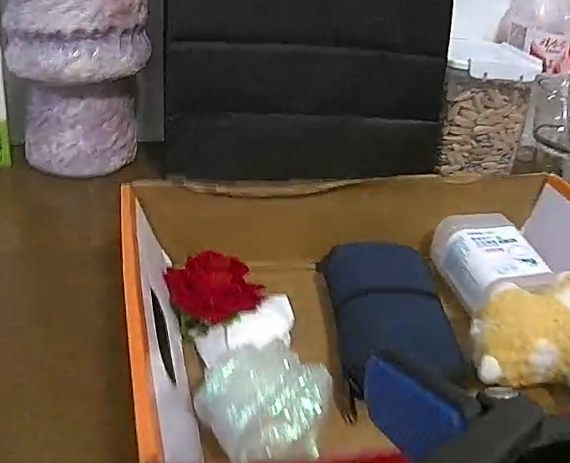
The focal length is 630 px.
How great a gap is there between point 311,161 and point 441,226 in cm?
16.9

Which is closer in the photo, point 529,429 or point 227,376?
point 529,429

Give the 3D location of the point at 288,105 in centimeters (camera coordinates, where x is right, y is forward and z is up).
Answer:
(0.4, 54.8, 11.1)

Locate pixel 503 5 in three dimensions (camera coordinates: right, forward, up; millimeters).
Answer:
(256, 650, 248)

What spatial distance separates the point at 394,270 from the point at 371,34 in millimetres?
234

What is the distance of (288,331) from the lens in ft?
1.19

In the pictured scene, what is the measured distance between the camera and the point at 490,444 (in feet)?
0.28

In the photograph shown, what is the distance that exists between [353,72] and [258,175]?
12.8 centimetres

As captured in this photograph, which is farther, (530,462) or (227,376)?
(227,376)

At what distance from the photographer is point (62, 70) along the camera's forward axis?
0.48 meters

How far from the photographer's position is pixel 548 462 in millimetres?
88

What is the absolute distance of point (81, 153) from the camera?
53.8 cm

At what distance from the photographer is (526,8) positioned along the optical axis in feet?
2.05

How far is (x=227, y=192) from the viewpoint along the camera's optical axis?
1.332 ft

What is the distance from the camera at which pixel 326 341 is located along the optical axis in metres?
0.38

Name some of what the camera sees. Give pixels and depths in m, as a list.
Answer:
- orange-rimmed cardboard box (133, 313): 0.273 m
- jar (483, 111): 0.588 m
- white bottle (492, 258): 0.401 m
- navy pouch (391, 313): 0.364 m
- black paper bag (307, 2): 0.510 m
- yellow plush toy (551, 330): 0.332 m

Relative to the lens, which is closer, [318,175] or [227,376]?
[227,376]

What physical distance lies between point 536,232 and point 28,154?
45.4cm
